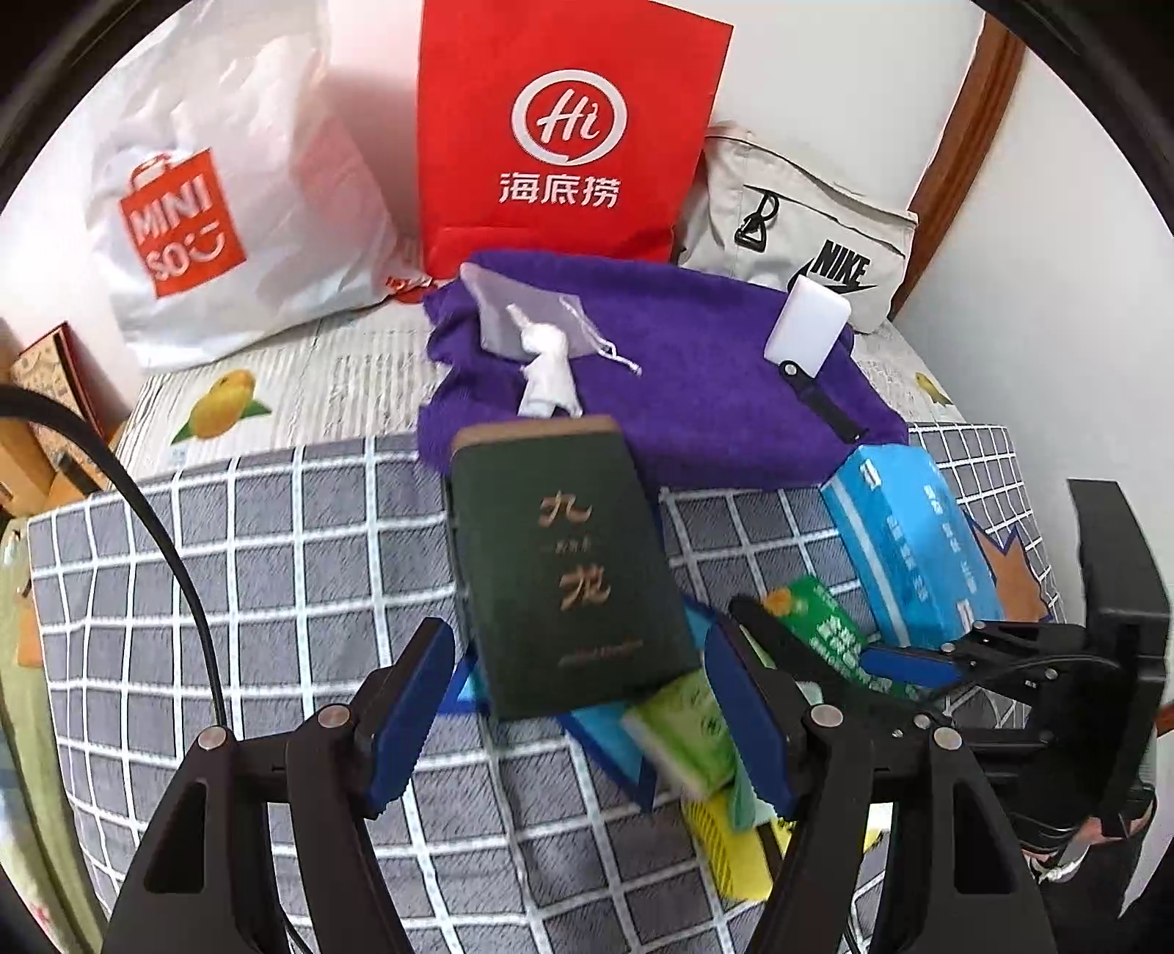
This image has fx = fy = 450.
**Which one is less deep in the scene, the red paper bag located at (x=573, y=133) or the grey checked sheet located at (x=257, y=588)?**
The grey checked sheet sits closer.

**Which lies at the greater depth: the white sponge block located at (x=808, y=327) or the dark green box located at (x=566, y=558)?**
The white sponge block is further.

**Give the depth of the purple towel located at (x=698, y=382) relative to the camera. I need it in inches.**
12.5 inches, roughly.

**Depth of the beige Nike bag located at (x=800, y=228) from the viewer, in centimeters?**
The beige Nike bag located at (x=800, y=228) sits about 33.8 centimeters away.

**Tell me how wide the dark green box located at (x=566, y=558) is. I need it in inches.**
The dark green box located at (x=566, y=558): about 3.2 inches.

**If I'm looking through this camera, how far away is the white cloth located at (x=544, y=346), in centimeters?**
Roughly 27.8 centimeters from the viewpoint.

